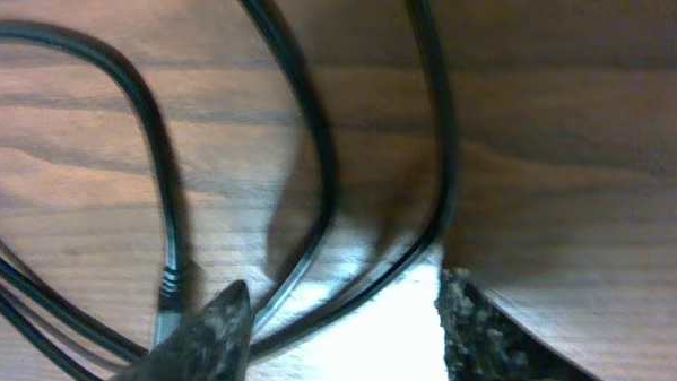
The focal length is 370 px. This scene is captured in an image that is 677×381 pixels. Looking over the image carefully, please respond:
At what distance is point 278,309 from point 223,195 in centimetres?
3.9

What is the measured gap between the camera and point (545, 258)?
0.090 meters

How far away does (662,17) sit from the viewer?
0.070 metres

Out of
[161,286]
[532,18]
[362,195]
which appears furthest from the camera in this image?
[161,286]

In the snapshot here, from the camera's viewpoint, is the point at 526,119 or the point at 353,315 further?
the point at 353,315

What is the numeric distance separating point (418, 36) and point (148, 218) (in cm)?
9.3

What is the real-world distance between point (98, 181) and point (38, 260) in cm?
4.6

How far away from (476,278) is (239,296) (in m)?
0.060

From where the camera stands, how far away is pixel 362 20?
81mm

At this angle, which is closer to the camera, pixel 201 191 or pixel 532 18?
pixel 532 18

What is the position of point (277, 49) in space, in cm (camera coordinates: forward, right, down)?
(8.7, -1.5, -3.4)

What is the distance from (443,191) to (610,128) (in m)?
0.037

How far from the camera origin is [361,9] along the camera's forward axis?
8.1 centimetres

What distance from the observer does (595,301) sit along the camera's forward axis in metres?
0.090

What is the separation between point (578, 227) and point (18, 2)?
156mm

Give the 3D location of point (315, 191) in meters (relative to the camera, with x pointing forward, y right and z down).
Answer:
(0.097, -0.006, 0.000)

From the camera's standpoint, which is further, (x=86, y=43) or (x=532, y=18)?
(x=86, y=43)

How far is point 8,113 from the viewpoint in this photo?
11.1 cm

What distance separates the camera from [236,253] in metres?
0.109

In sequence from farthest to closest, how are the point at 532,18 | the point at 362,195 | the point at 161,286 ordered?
the point at 161,286 > the point at 362,195 > the point at 532,18

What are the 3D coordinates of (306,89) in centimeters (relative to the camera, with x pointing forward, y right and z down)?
(8.8, -0.8, -2.4)

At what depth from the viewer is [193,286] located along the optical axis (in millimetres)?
116

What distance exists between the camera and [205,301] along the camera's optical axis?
117 mm
